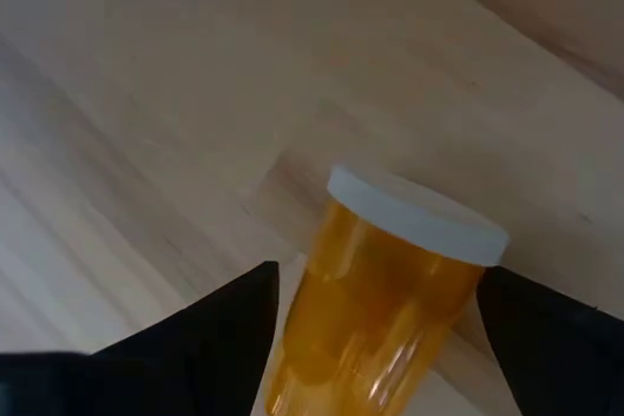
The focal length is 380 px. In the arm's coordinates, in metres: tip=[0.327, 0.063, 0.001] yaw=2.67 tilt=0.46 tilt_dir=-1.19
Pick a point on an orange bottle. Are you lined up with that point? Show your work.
Orange bottle: at (379, 309)
Spot straight below the gripper: (387, 282)
Error right in the picture ~ 0.005 m (measured parallel to the ground, though from here the point appears left of the landing spot)
Error up in the picture ~ 0.000 m
Picture right, in the arm's axes = (cos(yaw), sin(yaw)) = (cos(2.67), sin(2.67)) = (-0.891, 0.454)
Picture up, in the arm's axes = (-sin(yaw), cos(yaw)) = (-0.454, -0.891)
Move = error right * picture right + error up * picture up = 0.005 * (-0.891, 0.454) + 0.000 * (-0.454, -0.891) = (-0.004, 0.002) m
Goal = tip + move = (0.327, 0.063) + (-0.004, 0.002) = (0.323, 0.065) m
Distance to move = sqrt((-0.004)**2 + 0.002**2) = 0.004 m
Lined up (within 0.02 m)? 0.004 < 0.02, so yes
